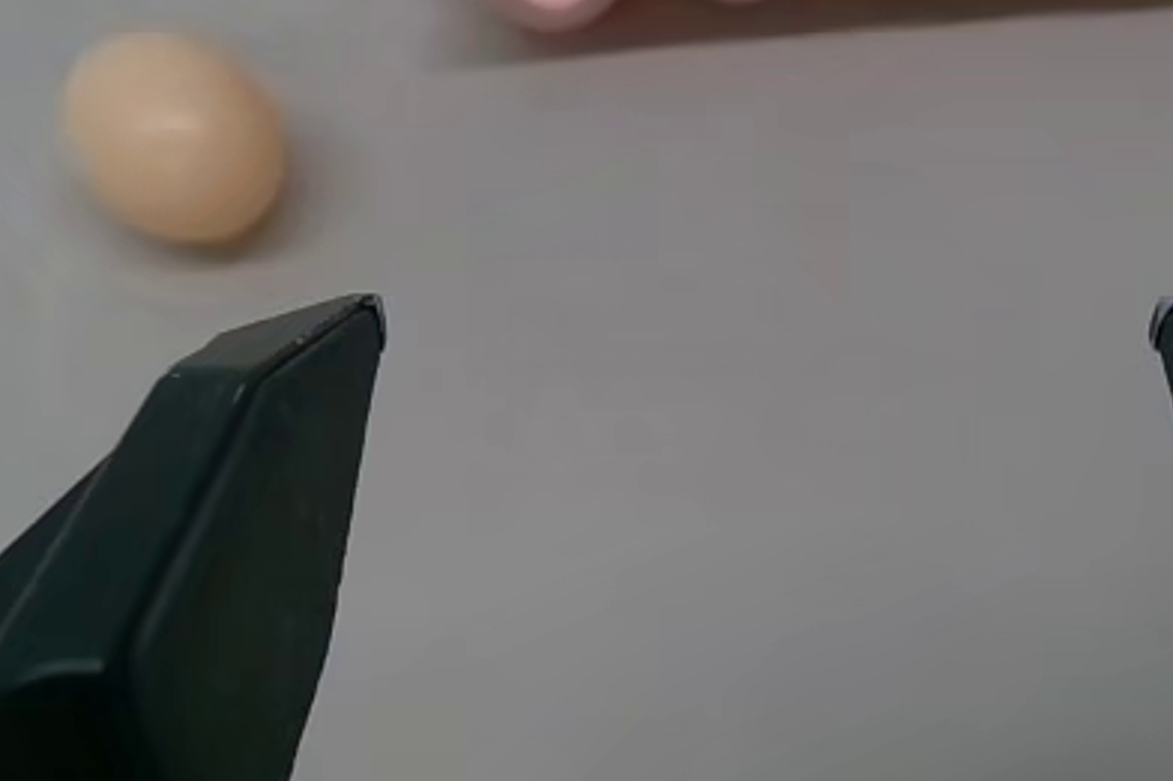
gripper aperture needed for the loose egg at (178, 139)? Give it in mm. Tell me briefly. Measured across, the loose egg at (178, 139) comes to 45 millimetres.
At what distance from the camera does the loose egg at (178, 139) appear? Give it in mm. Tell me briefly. From the lens, the loose egg at (178, 139) is about 211 millimetres away.
